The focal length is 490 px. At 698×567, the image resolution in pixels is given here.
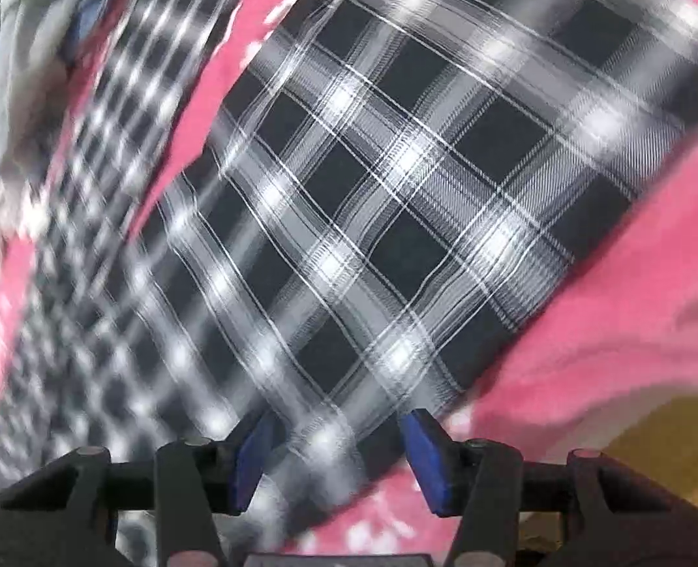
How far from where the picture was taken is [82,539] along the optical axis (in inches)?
2.16

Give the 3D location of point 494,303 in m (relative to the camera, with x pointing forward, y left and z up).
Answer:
(0.195, -0.060, -0.007)

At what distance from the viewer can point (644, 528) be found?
0.190 feet

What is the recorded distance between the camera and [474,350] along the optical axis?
19.7cm

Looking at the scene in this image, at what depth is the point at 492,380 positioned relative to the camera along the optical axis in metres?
0.193

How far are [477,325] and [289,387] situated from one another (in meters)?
0.115

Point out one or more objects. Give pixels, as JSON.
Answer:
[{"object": "plaid trousers", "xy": [392, 216]}]

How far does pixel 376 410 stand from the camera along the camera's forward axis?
0.224 meters

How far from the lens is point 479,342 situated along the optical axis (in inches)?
7.75

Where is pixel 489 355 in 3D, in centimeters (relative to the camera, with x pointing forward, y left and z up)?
(19.3, -5.8, -2.9)

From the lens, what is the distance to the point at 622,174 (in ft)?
0.557

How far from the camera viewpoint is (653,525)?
58 mm
